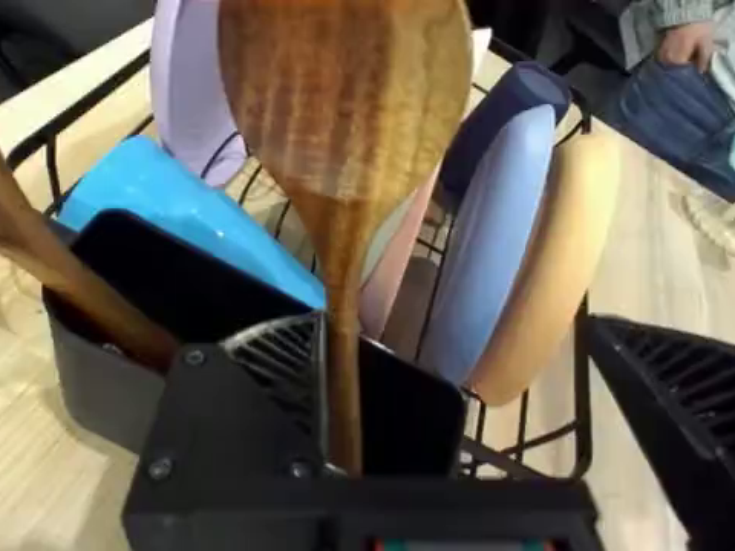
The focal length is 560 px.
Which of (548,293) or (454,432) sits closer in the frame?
(454,432)

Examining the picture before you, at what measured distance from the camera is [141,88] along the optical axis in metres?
0.430

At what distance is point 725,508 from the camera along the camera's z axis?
126mm

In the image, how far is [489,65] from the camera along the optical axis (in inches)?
27.89

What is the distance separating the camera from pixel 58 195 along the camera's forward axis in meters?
0.274

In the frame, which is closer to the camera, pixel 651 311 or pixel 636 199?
pixel 651 311

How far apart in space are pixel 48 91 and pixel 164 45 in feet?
0.617

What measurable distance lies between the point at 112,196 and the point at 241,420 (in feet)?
0.549

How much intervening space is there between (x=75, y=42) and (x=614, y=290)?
1.042 meters

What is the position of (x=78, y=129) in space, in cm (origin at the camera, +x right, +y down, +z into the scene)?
(-20.3, -10.3, 38.1)

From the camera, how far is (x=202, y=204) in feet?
0.871

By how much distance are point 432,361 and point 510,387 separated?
43mm

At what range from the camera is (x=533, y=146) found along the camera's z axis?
278mm

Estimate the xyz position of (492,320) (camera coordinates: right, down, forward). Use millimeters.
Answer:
(60, 22, 273)

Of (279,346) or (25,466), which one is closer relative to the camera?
(279,346)

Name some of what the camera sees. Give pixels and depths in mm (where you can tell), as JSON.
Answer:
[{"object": "blue cup", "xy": [204, 228], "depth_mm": 259}, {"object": "spoon", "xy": [343, 107]}, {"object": "black holder", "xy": [152, 306]}]

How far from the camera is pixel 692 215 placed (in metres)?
0.686

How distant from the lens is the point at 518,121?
0.996ft
